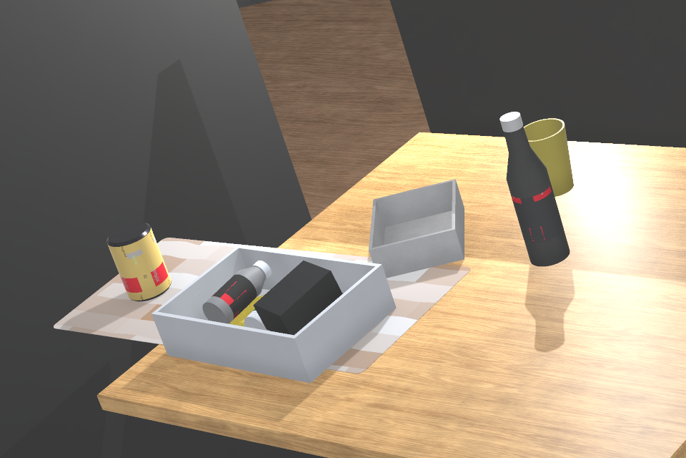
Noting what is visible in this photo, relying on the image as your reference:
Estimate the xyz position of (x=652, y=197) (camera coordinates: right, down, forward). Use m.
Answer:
(0.465, -0.048, 2.957)

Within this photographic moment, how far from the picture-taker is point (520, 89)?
3282mm

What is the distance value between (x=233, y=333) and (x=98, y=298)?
0.464 metres

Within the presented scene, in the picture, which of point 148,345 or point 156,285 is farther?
point 148,345

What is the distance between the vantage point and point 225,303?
114.60 inches

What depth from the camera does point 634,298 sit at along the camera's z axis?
270.8 centimetres

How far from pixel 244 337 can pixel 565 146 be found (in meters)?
0.598

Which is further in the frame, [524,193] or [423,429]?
[524,193]

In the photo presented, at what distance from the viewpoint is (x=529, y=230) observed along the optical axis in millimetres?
2846

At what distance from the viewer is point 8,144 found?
321.7cm

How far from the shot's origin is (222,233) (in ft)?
11.794

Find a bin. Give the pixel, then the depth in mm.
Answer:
[418, 229], 3089 mm

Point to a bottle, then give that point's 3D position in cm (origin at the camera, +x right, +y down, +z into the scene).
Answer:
(533,197), at (27.2, -4.5, 281.5)

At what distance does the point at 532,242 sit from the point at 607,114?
0.422 metres

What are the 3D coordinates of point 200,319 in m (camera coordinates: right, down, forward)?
(-0.208, 0.132, 2.875)

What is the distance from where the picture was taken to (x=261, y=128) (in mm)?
3647

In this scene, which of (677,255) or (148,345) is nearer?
(677,255)

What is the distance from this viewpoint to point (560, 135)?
301.1cm

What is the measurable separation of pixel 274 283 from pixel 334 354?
0.275m
